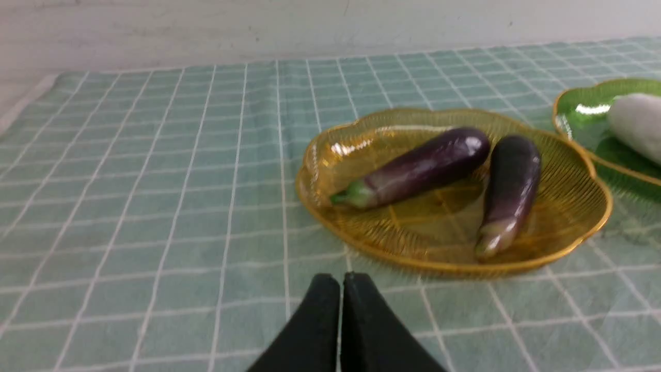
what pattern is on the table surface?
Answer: grid of pale lines
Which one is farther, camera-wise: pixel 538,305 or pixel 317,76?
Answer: Pixel 317,76.
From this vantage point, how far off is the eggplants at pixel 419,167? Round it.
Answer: Roughly 41 cm.
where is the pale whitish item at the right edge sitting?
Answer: It's on the green plate.
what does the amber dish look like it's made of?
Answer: It looks like shiny translucent plastic or glass.
